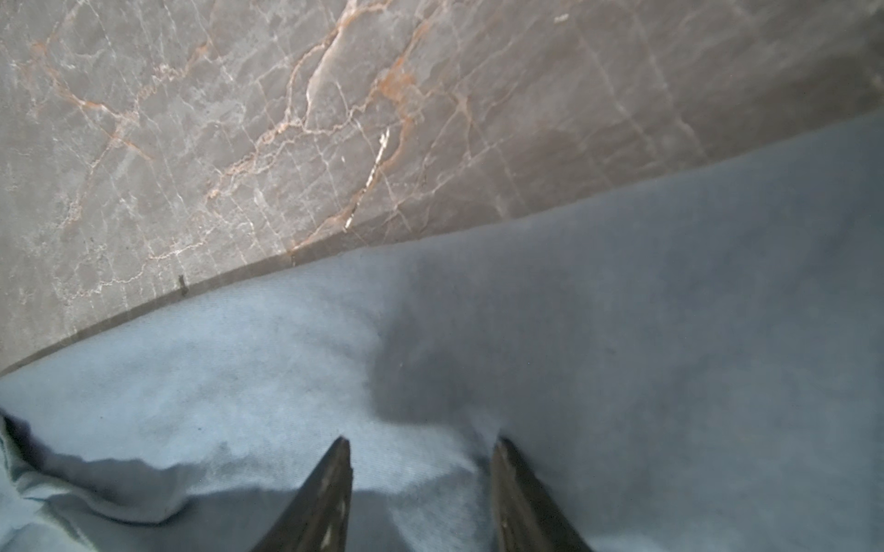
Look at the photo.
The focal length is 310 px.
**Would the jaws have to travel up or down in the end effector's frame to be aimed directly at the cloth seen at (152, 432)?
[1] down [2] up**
[1]

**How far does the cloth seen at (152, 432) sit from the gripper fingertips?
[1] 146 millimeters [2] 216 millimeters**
[1]

